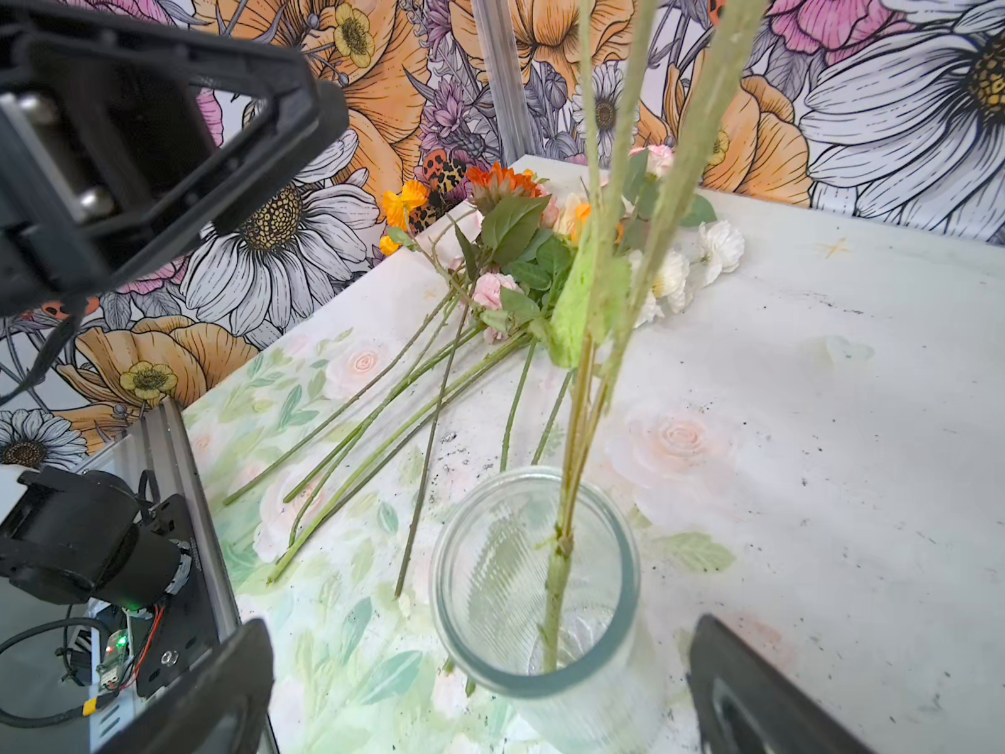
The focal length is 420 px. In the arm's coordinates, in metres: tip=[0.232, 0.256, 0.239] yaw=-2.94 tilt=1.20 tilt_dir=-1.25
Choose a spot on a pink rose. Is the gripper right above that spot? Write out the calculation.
Pink rose: at (494, 281)
Where the gripper would land: (509, 670)
Offset right in the picture ≈ -0.030 m
Offset up in the picture ≈ 0.377 m
Picture right, in the arm's axes = (cos(yaw), sin(yaw)) = (cos(-2.94), sin(-2.94)) = (-0.980, -0.200)
Picture up, in the arm's axes = (-sin(yaw), cos(yaw)) = (0.200, -0.980)
Move = offset right × picture right + offset up × picture up = -0.030 × (-0.980, -0.200) + 0.377 × (0.200, -0.980) = (0.105, -0.363) m
Target = tip + move = (0.232, 0.256) + (0.105, -0.363) = (0.337, -0.107) m
Length of the move = √(0.105² + (-0.363)²) = 0.378 m
Lined up (within 0.02 m)? 0.378 ≥ 0.02, so no
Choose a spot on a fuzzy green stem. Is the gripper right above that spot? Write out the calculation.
Fuzzy green stem: at (536, 341)
Where the gripper would land: (509, 670)
Offset right in the picture ≈ 0.003 m
Offset up in the picture ≈ 0.333 m
Picture right, in the arm's axes = (cos(yaw), sin(yaw)) = (cos(-2.94), sin(-2.94)) = (-0.980, -0.200)
Picture up, in the arm's axes = (-sin(yaw), cos(yaw)) = (0.200, -0.980)
Move = offset right × picture right + offset up × picture up = 0.003 × (-0.980, -0.200) + 0.333 × (0.200, -0.980) = (0.064, -0.327) m
Target = tip + move = (0.232, 0.256) + (0.064, -0.327) = (0.296, -0.071) m
Length of the move = √(0.064² + (-0.327)²) = 0.333 m
Lined up (within 0.02 m)? 0.333 ≥ 0.02, so no
